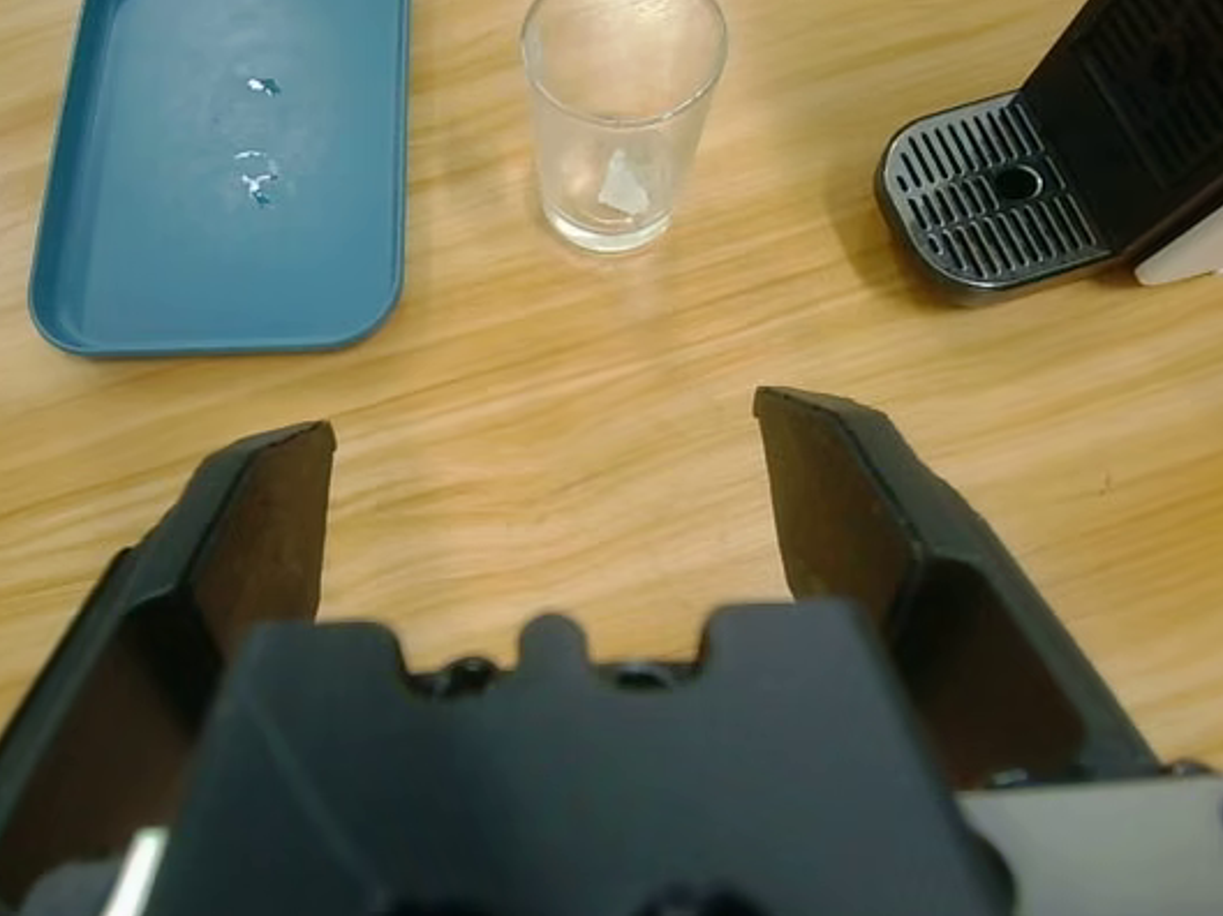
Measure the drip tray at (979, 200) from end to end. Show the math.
True span ≈ 8.4 cm
Edges: (930, 115), (1028, 286)
Span in pixels = √((1028 - 930)² + (286 - 115)²) = 197 px
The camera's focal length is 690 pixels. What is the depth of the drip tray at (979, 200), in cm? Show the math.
Distance from the camera = focal length × true span / span in pixels = 690 × 8.4 / 197 = 29.4 cm
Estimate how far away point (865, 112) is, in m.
0.32
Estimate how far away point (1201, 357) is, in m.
0.29
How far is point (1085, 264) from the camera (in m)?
0.28
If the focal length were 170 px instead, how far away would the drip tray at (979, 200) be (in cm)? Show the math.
Distance from the camera = focal length × true span / span in pixels = 170 × 8.4 / 197 = 7.2 cm
